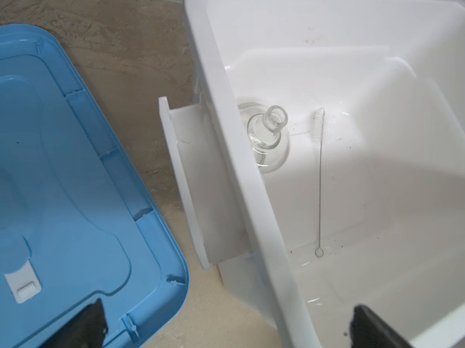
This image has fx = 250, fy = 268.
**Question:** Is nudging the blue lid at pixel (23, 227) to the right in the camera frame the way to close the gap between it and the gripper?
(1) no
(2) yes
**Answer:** 2

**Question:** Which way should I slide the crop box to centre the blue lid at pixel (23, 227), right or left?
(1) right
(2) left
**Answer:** 2

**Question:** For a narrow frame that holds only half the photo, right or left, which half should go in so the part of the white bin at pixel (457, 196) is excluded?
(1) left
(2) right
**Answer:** 1

